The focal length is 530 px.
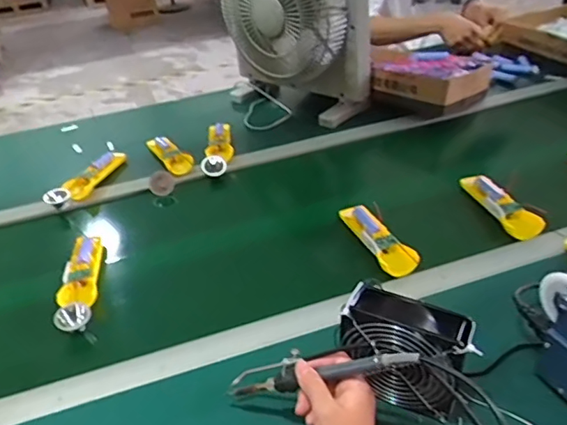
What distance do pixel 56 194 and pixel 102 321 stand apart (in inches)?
12.30

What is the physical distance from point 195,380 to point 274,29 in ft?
2.492

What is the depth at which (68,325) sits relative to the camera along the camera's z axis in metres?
0.673

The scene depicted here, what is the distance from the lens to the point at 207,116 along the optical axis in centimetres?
124.3

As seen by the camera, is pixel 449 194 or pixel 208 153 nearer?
pixel 449 194

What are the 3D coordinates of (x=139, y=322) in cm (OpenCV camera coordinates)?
(-20.2, 15.4, 72.7)

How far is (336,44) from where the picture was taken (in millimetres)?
1074

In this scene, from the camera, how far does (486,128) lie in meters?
1.090

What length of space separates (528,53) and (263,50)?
58.1cm

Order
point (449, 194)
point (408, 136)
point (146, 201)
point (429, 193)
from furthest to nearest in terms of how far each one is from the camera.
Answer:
point (429, 193) > point (408, 136) > point (146, 201) > point (449, 194)

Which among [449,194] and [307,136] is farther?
[307,136]

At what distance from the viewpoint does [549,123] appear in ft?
3.430

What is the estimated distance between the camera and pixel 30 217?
925 mm

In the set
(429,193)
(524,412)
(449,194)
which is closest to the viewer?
(524,412)

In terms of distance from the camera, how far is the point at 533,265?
0.694 m

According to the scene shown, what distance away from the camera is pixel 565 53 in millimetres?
1128

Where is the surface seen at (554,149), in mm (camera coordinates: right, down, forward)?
(529, -124, 1065)

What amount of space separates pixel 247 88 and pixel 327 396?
0.927 meters

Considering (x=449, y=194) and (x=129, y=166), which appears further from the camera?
(x=129, y=166)

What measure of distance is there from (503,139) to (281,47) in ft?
1.650

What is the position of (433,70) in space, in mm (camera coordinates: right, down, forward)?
(291, -278, 1048)

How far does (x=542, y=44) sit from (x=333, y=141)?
0.503m

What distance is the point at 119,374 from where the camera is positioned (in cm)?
61.9
